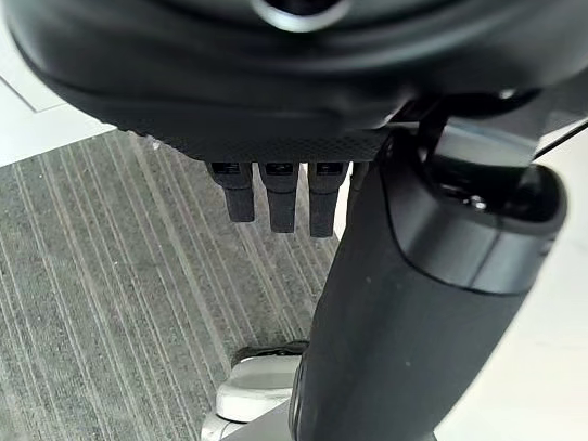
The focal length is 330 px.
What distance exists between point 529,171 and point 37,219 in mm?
674

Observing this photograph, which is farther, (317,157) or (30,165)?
(30,165)

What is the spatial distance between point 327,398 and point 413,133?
0.240 ft

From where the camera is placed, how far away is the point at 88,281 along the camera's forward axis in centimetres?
53.7

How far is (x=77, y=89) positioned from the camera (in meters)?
0.06

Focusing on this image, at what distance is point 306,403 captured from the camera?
4.01 inches

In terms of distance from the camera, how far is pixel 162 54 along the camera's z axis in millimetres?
50

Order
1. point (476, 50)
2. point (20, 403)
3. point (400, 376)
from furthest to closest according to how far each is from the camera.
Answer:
point (20, 403), point (400, 376), point (476, 50)

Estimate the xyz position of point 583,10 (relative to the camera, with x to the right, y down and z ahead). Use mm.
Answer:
(40, -29, 42)

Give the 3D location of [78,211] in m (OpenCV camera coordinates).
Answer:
(-0.356, -0.015, 0.558)

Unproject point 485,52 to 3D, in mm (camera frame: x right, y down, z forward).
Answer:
(28, -25, 47)

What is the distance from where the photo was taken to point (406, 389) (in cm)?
7.5

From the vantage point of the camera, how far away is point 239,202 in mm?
155

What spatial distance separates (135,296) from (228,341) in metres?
0.17

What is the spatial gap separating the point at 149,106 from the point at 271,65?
2.4 centimetres

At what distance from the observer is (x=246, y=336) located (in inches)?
21.28

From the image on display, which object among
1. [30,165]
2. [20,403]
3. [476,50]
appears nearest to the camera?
[476,50]

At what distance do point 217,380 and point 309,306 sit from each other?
0.18 meters

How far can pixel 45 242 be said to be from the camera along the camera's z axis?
0.54 meters

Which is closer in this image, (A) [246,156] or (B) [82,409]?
(A) [246,156]

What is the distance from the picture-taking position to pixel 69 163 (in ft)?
1.89

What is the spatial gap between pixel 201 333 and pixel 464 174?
1.786ft

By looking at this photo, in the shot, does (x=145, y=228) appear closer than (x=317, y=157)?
No
